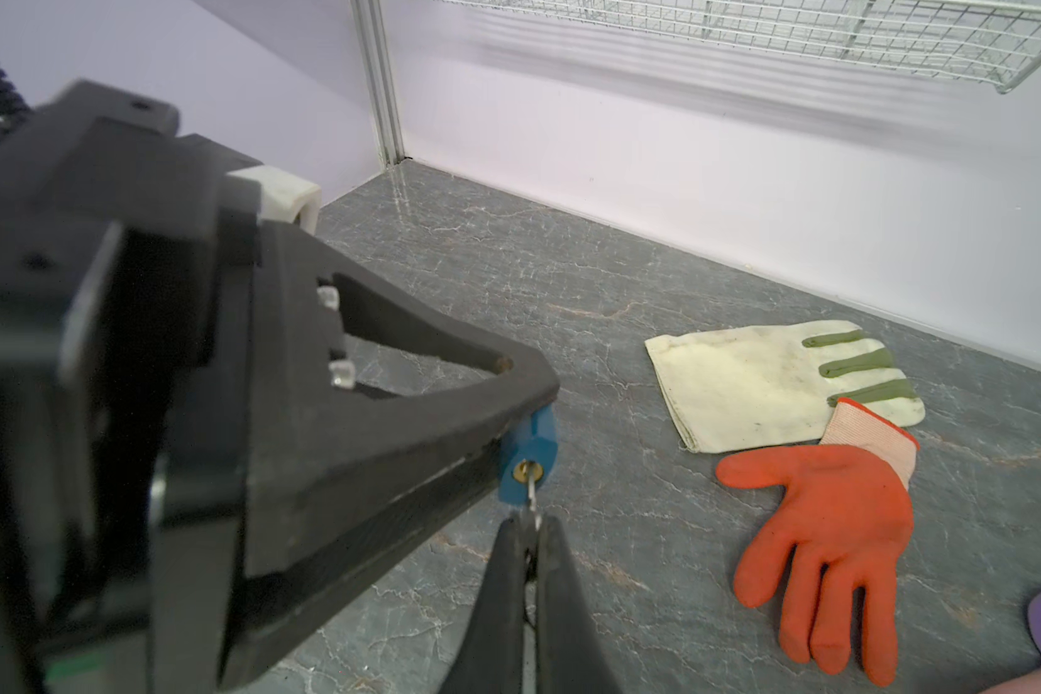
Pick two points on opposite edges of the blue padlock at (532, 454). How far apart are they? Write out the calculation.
Physical span ~ 1.5 cm
Endpoints: (500, 453), (556, 456)
Span in the image = sqrt((556 - 500)**2 + (456 - 453)**2) = 56 px
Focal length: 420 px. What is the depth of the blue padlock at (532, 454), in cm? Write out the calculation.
Depth = focal length * physical span / span in the image = 420 * 1.5 / 56 = 11.2 cm
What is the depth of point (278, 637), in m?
0.077
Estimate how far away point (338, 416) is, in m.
0.065
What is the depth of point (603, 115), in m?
0.593
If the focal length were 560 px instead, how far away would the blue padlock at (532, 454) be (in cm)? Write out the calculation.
Depth = focal length * physical span / span in the image = 560 * 1.5 / 56 = 15.0 cm
